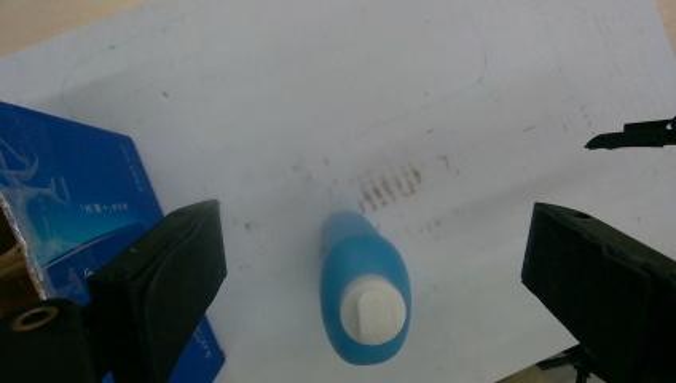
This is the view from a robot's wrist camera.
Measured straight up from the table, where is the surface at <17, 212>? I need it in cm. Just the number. 16
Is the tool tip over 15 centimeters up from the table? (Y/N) Y
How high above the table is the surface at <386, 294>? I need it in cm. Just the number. 19
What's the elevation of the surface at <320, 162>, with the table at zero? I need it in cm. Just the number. 0
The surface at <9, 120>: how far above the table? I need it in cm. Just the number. 14
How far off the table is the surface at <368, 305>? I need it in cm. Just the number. 19
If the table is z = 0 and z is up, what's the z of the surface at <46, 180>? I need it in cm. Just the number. 14
